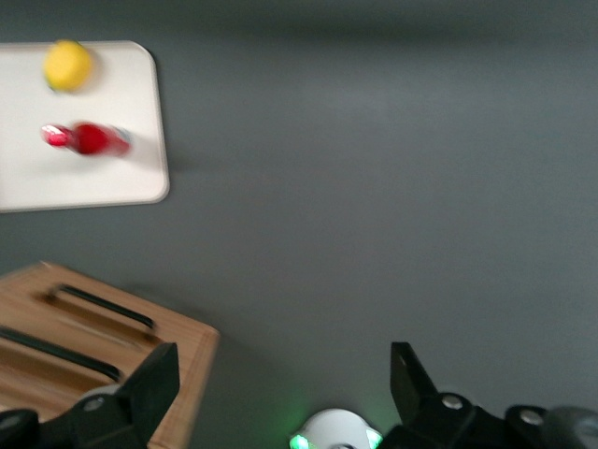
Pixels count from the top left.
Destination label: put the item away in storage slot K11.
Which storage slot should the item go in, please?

The item should go in storage slot K11.

How far does pixel [260, 200] sit from the tray at [111, 182]?

about 257 mm

What is the distance between the camera and the tray at [111, 182]?

about 619 mm

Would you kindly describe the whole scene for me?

A grey surface fills most of the view, with a white tray at the upper left holding a yellow, rounded item and a red bottle-like item. At the lower left is a wooden object with dark handles. Black gripper parts reach in from the bottom edge, with a white domed device glowing green between them.

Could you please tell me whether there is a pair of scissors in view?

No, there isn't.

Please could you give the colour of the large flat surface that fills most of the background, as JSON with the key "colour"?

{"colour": "grey"}

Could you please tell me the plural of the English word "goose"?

It is "geese".

